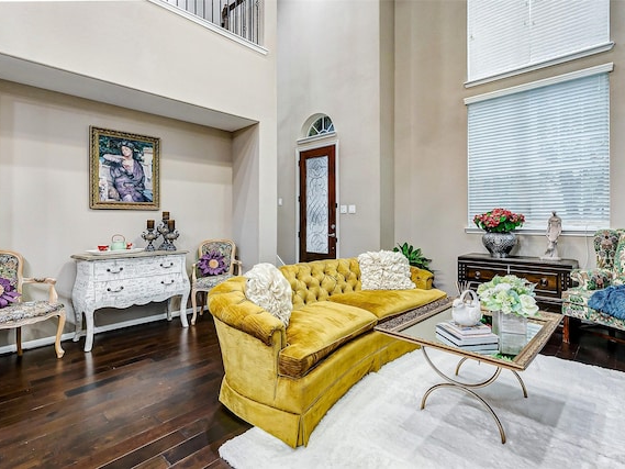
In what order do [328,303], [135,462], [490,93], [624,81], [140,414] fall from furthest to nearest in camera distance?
[490,93], [624,81], [328,303], [140,414], [135,462]

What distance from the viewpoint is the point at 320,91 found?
19.8ft

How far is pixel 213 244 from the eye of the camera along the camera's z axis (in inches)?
183

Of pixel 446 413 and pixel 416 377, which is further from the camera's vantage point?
pixel 416 377

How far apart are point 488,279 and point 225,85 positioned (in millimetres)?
3869

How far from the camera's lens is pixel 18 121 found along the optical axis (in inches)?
133

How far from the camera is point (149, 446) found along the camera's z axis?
6.25 ft

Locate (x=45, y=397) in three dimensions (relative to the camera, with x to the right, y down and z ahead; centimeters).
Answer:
(-184, 112, 247)

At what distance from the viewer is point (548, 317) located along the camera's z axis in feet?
7.82

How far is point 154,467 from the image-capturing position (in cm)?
175

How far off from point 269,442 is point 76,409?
4.45 ft

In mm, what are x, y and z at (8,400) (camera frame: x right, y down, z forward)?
(-2054, 1123, 2432)

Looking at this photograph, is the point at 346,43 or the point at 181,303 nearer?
the point at 181,303

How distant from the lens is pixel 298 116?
21.0ft

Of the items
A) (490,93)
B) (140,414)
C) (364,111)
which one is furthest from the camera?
(364,111)

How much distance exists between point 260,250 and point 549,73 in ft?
13.5

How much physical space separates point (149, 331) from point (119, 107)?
253cm

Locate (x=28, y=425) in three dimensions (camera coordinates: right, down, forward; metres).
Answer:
(-1.69, 1.14, 2.13)

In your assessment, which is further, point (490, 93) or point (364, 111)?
point (364, 111)

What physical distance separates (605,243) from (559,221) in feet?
1.57

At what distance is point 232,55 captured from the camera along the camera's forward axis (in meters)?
4.14

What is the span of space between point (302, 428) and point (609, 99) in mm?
4429

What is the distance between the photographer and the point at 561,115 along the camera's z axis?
390 centimetres
